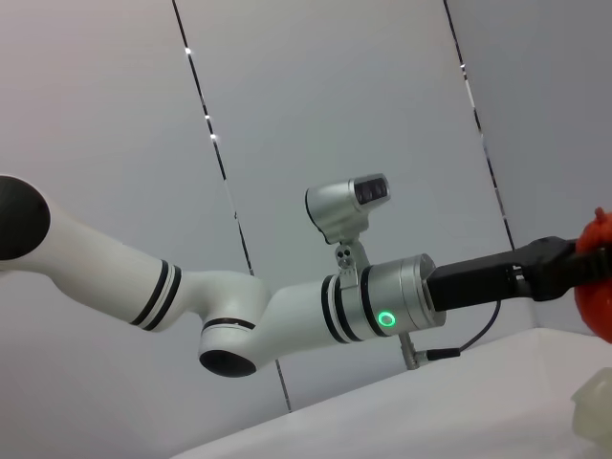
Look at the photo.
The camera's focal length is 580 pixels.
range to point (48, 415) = 782 millimetres
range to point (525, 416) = 602 millimetres
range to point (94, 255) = 498 millimetres
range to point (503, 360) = 801 millimetres
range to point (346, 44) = 887 millimetres
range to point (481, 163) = 915 millimetres
